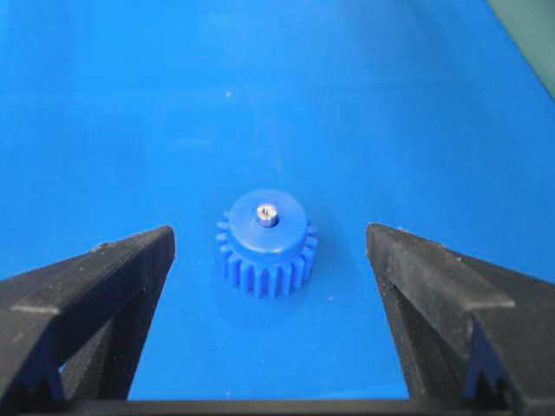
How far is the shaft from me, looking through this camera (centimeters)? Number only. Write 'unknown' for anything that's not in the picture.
34.5
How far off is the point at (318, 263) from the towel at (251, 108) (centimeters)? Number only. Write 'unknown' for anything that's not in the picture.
unknown
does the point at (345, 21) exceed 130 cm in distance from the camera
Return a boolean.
false
